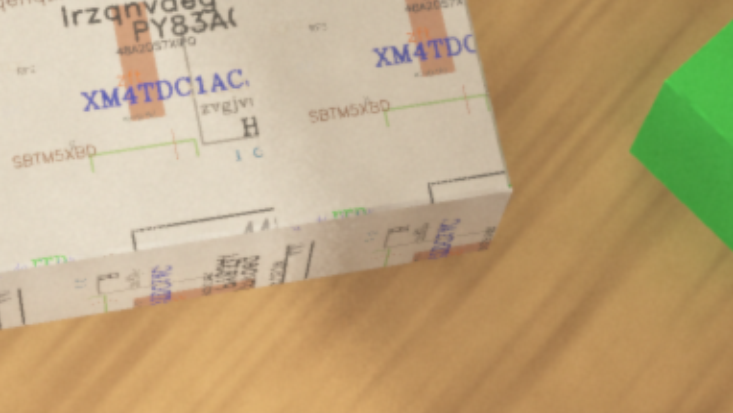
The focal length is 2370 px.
The picture puts the box at x=123, y=137 at a depth of 41.7 cm.
Relative to the camera, the surface at x=73, y=137 sits at a depth of 41.6 cm.
The depth at the surface at x=551, y=248 is 45.1 cm.
The depth of the surface at x=432, y=137 is 42.2 cm.
Between the surface at x=73, y=137 and the surface at x=334, y=189, the distance is 4.7 cm.
A string stretched from the box at x=123, y=137 to the surface at x=267, y=158 would measure 2.6 cm.
The depth of the surface at x=373, y=121 is 42.2 cm.
